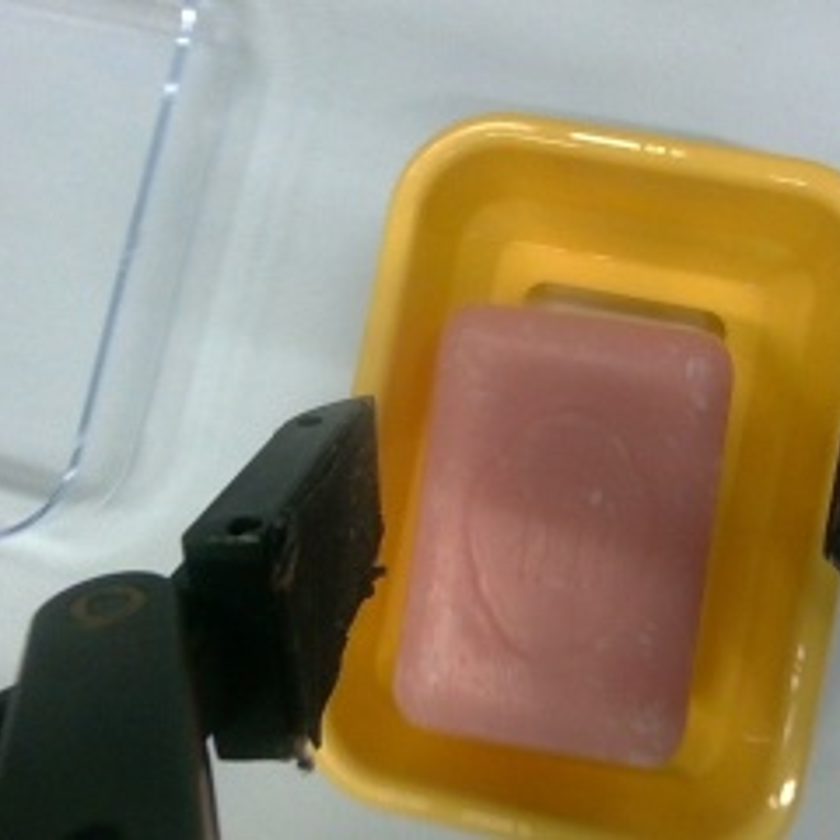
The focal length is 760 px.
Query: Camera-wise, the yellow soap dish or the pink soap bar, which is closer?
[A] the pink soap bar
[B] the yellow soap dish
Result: [A] the pink soap bar
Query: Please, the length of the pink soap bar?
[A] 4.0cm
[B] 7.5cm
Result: [B] 7.5cm
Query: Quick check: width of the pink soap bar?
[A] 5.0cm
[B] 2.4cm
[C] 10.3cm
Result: [A] 5.0cm
